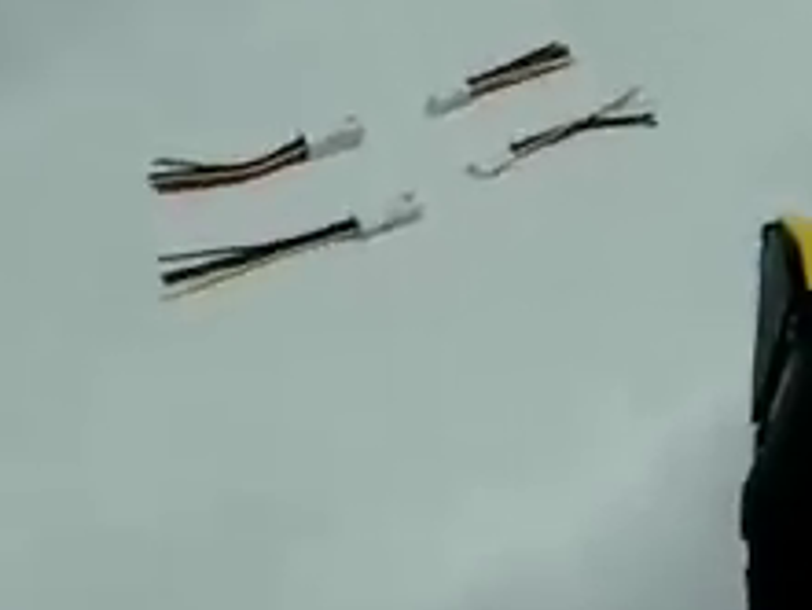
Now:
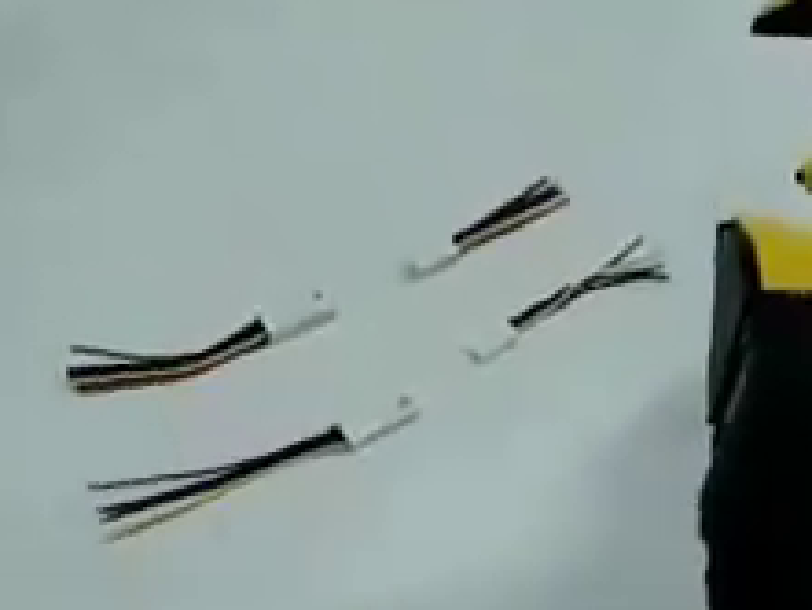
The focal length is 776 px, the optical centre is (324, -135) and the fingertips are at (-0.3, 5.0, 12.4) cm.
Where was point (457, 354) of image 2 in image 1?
[463, 170]
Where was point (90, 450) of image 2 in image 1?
[162, 234]
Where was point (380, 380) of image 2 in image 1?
[395, 186]
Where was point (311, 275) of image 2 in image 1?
[349, 106]
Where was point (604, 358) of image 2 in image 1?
[596, 180]
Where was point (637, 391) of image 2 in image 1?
[626, 209]
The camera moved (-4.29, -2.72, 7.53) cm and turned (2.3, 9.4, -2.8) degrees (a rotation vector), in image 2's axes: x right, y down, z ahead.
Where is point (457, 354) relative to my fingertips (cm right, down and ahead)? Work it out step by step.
Same point in image 1: (463, 170)
Lens distortion: too large to triangulate
Depth ≈ 22.3 cm
Right of the camera ≈ 4.5 cm
Down from the camera ≈ 16.6 cm
Offset = (right, down, depth) − fingertips = (4.5, 16.6, 22.3) − (-0.3, 5.0, 12.4) = (4.8, 11.6, 9.9) cm
Would closing now pinch that exact spot? no
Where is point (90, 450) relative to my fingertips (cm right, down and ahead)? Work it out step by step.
Same point in image 1: (162, 234)
Lens distortion: too large to triangulate
Depth ≈ 17.4 cm
Right of the camera ≈ -7.0 cm
Down from the camera ≈ 17.3 cm
Offset = (right, down, depth) − fingertips = (-7.0, 17.3, 17.4) − (-0.3, 5.0, 12.4) = (-6.7, 12.3, 5.0) cm
Would closing now pinch that exact spot? no
